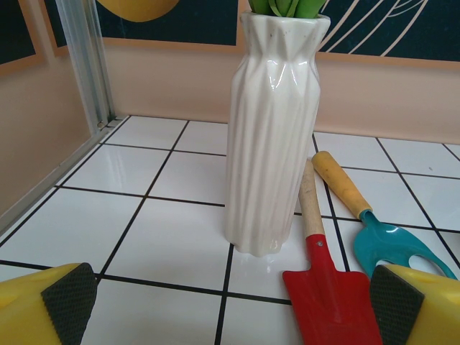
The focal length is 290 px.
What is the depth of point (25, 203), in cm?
28.7
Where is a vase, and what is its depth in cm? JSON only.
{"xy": [275, 84], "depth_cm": 16.3}
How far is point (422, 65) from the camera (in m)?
0.414
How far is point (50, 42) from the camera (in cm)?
38.7
